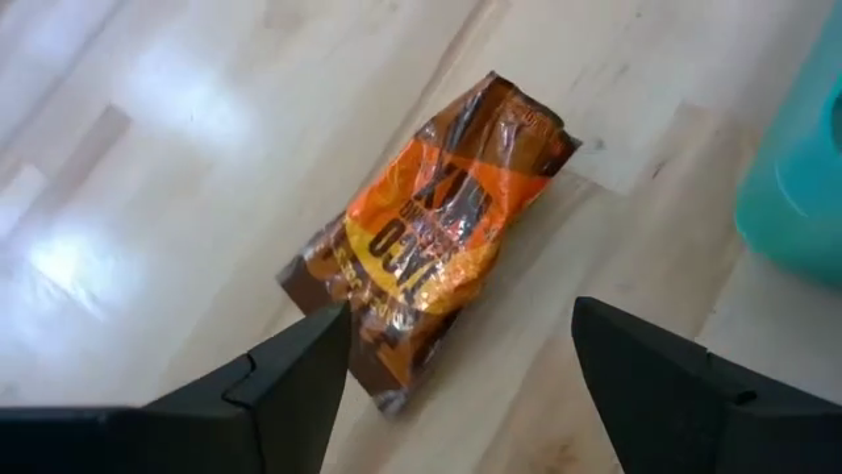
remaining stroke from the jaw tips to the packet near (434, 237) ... 56 millimeters
